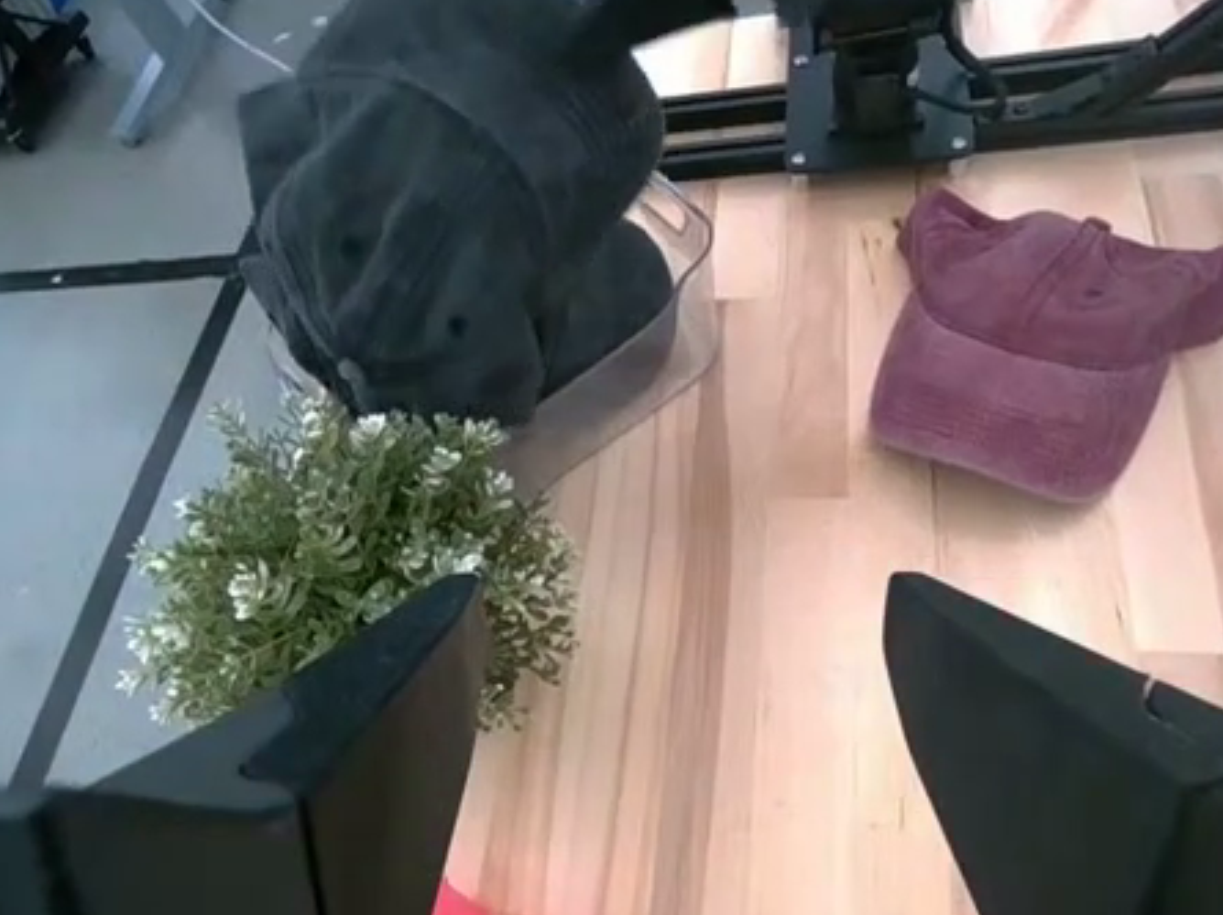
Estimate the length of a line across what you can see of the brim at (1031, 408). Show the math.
True size ~ 14.1 cm
Edge pixels: (881, 371), (1139, 436)
Apparent size = sqrt((1139 - 881)**2 + (436 - 371)**2) = 266 px
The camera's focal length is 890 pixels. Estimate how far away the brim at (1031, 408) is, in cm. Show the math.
Depth = focal length * true size / apparent size = 890 * 14.1 / 266 = 47.2 cm
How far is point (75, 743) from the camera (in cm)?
161.4
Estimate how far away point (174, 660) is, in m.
0.346
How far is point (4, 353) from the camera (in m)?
2.264
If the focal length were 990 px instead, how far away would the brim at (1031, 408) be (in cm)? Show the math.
Depth = focal length * true size / apparent size = 990 * 14.1 / 266 = 52.5 cm
